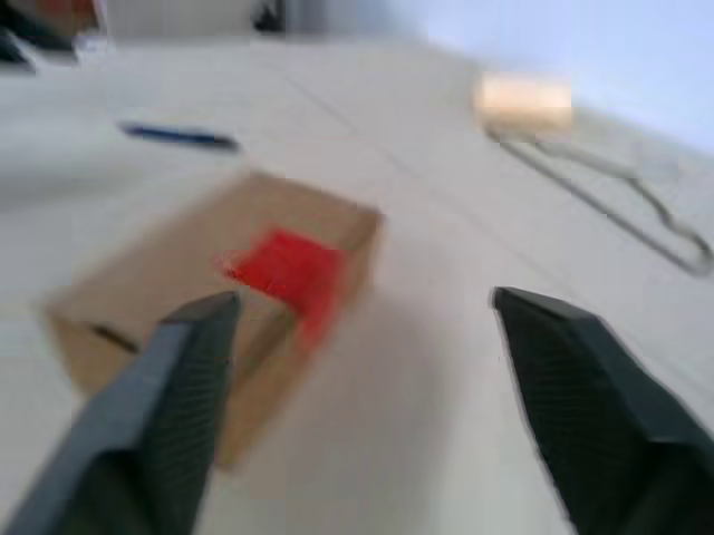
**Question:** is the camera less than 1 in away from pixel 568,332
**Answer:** No

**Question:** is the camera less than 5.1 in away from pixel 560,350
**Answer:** Yes

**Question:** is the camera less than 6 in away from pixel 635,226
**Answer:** No

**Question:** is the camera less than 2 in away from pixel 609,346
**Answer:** No

